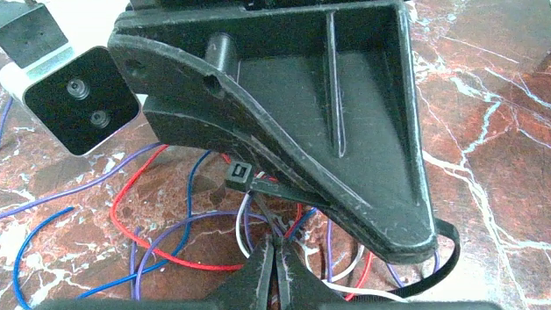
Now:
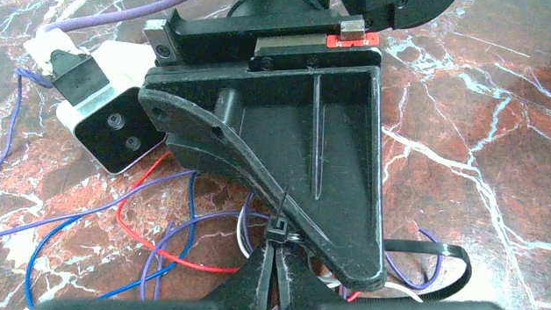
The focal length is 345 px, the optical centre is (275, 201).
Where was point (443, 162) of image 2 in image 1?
[436, 162]
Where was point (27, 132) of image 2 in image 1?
[18, 127]
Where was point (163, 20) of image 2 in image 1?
moved
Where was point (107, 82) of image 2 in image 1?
moved
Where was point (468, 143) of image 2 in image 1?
[461, 145]
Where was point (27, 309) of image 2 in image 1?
[20, 307]
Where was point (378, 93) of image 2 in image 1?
moved
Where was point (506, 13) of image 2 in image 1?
[495, 20]
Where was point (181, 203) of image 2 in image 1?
[177, 200]
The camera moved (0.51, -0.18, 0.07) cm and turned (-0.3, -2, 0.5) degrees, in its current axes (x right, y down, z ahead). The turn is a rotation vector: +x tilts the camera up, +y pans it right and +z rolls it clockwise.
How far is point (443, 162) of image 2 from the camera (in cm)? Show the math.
Same point in image 1: (436, 162)
Lens distortion: small
Without the rotation = (436, 162) rotated by (0.3, 2, -0.5) degrees = (451, 158)
Shift in x = 451 − 443 = 8 px, too small to triangulate
Depth ≈ 19.7 cm
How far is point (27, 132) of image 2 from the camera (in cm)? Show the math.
Same point in image 1: (18, 127)
Lens distortion: small
Without the rotation = (18, 127) rotated by (0.3, 2, -0.5) degrees = (35, 129)
Shift in x = 35 − 27 = 8 px, too small to triangulate
Depth ≈ 22.2 cm
